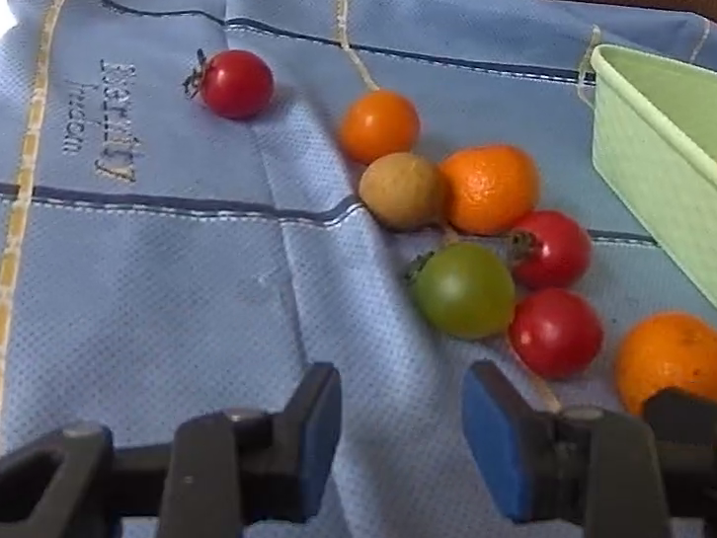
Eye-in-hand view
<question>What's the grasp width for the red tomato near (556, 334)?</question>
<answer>26 millimetres.</answer>
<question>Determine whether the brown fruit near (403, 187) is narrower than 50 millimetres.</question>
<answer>Yes.</answer>
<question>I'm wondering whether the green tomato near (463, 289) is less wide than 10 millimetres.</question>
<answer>No.</answer>
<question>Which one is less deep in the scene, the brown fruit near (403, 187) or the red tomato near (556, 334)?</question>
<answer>The red tomato.</answer>
